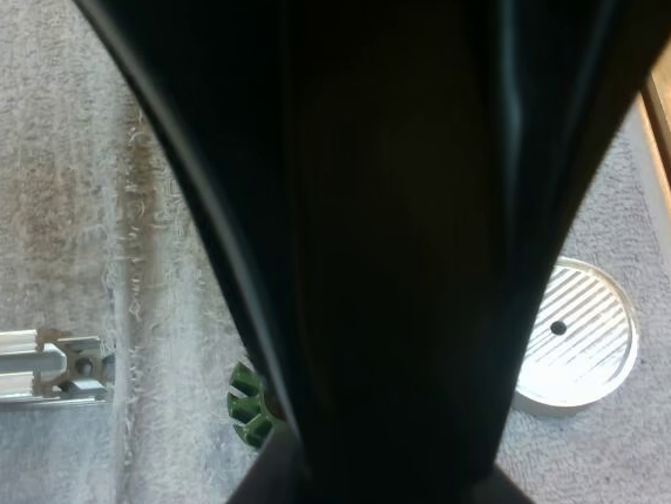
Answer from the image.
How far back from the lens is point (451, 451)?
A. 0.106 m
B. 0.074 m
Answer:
B
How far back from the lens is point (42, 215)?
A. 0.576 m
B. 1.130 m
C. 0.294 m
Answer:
C
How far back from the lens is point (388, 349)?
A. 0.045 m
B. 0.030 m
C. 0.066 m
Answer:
C
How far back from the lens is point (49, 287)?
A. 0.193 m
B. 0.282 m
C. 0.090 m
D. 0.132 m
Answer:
B
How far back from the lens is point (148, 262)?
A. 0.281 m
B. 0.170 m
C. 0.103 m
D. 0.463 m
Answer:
A
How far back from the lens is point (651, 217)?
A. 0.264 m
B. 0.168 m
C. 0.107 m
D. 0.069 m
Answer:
A
